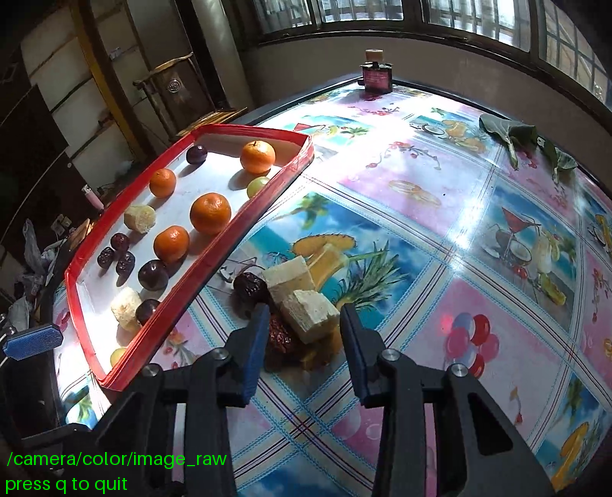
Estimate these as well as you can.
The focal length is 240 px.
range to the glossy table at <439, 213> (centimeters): 17.2
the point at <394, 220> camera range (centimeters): 17.6
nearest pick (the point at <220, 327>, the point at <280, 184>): point at <220, 327>
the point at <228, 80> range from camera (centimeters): 136.1
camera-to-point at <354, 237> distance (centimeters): 17.5
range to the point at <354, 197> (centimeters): 20.0
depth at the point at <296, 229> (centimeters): 19.1
